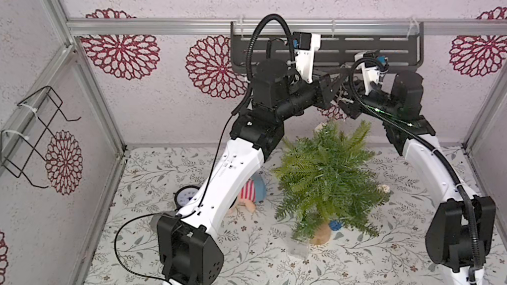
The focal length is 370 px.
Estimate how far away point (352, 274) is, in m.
0.95
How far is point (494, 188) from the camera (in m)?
1.16
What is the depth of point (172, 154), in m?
1.22
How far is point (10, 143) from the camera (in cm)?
73.2
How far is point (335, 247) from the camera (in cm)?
99.8
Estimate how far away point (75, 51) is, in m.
0.97
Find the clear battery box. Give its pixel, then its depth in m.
(293, 248), 0.962 m
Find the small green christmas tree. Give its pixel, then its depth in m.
(326, 178), 0.764 m
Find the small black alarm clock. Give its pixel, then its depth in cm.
(185, 193), 107.5 cm
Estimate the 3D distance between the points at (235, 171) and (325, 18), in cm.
54.5
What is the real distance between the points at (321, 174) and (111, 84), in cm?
71.9
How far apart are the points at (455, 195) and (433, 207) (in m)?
0.46
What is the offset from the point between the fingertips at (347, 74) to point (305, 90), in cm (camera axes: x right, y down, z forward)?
-9.3, 4.7, -5.9
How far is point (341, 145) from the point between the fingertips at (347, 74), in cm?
14.8
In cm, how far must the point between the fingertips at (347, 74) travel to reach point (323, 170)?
20.6
